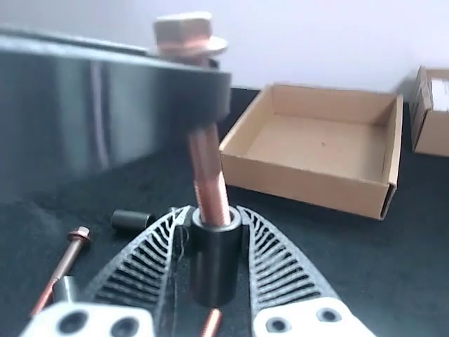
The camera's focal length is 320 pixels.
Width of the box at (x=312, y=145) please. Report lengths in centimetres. The box at (x=312, y=145): about 15.2 cm.
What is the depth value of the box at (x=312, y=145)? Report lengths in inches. I'd estimate 13.9 in.
